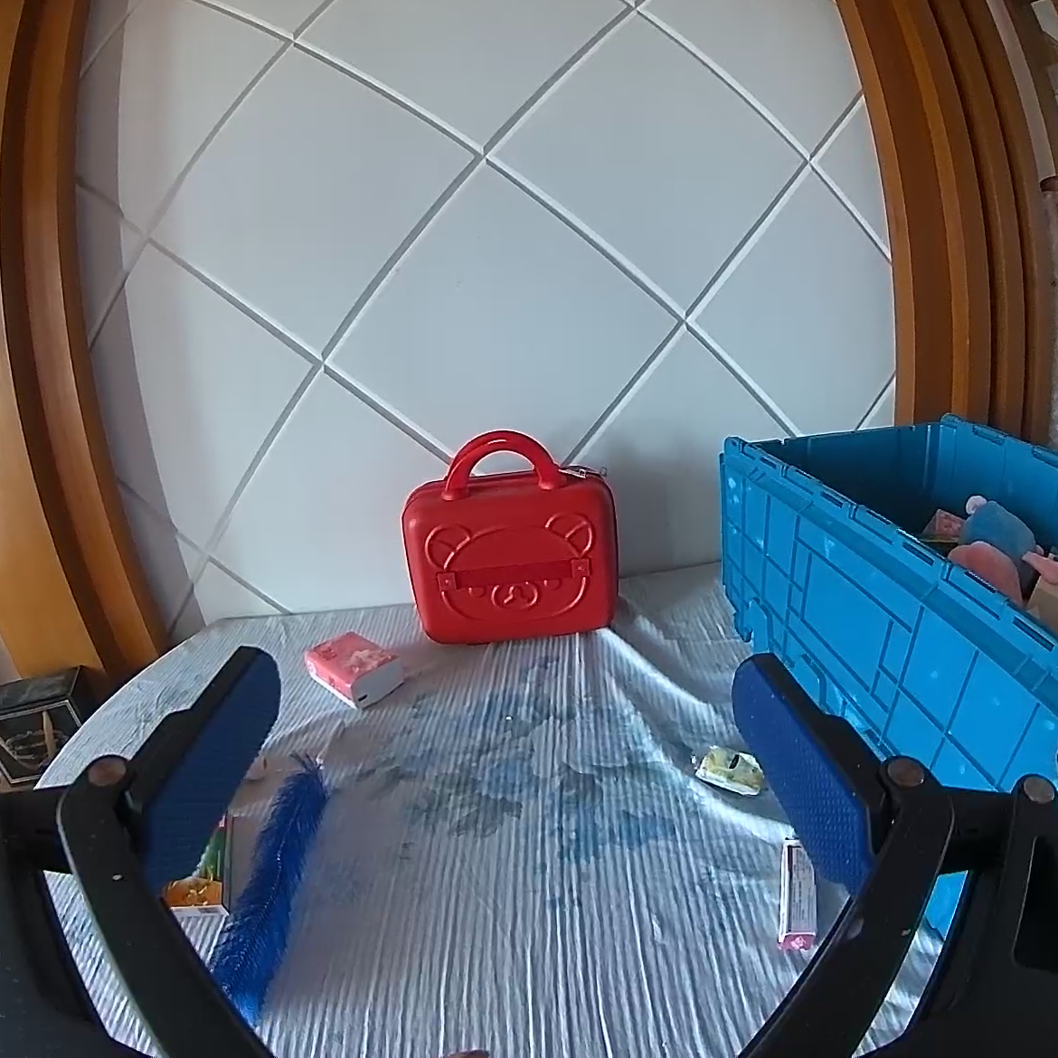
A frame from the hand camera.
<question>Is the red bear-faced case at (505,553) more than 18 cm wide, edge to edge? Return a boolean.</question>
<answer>True</answer>
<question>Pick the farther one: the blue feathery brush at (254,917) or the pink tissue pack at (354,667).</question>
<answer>The pink tissue pack, I'd say.</answer>
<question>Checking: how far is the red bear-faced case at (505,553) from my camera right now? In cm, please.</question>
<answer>It's 74.7 cm away.</answer>
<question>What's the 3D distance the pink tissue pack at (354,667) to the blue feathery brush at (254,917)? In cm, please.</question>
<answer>Roughly 37.8 cm.</answer>
